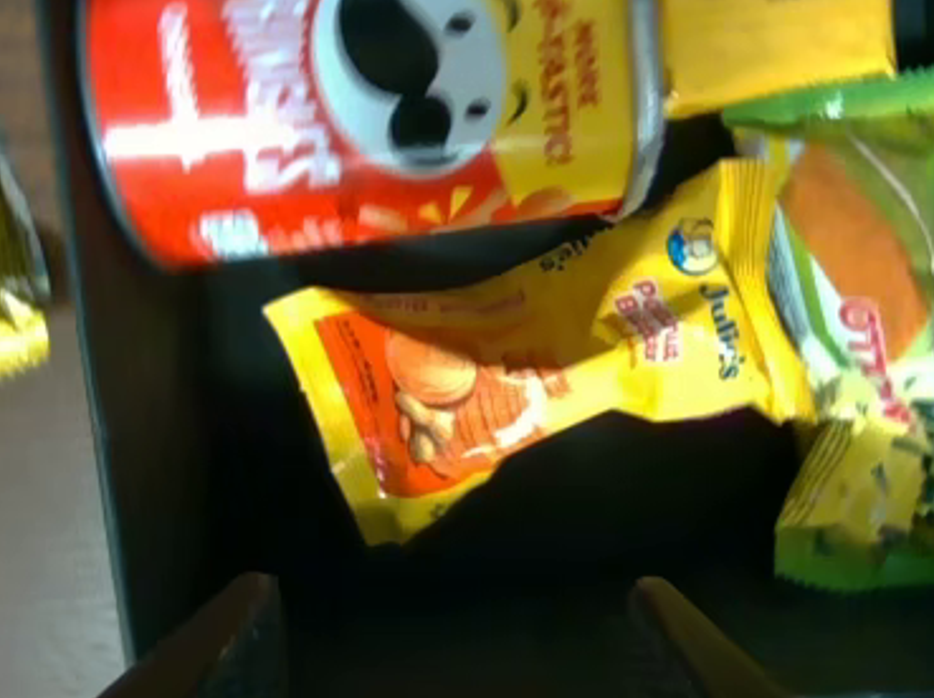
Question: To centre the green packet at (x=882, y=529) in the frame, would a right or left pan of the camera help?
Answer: right

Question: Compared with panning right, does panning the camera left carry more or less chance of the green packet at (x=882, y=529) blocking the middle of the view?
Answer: less

